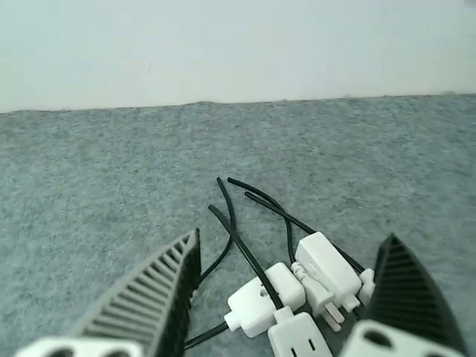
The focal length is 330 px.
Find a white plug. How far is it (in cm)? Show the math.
Location: (327, 271)
Edges: (318, 281), (345, 258)
Size in pixels = √((345 − 318)² + (281 − 258)²) = 35 px
Physical size ≈ 2.4 cm
Distance = focal length × physical size / size in pixels = 330 × 2.4 / 35 = 22.6 cm
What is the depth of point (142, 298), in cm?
8.8
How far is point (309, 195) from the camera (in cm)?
28.3
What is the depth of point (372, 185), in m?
0.282
